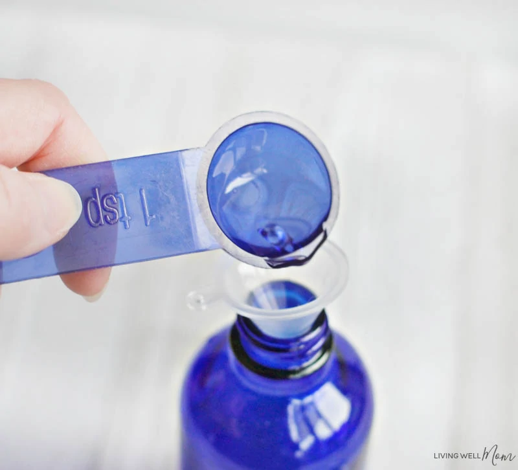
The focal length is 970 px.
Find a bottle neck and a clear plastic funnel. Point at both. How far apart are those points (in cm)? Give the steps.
Bottle neck: pixel (281, 349), depth ~ 20.7 cm
Clear plastic funnel: pixel (278, 291), depth ~ 21.9 cm
Difference across the image ~ 1.2 cm
Depth difference = 21.9 - 20.7 = 1.2 cm
Distance = sqrt(difference across the image**2 + depth difference**2) = sqrt(1.2**2 + 1.2**2) = 1.7 cm
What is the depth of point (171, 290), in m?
0.284
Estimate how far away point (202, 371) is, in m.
0.231
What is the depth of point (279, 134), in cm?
19.9
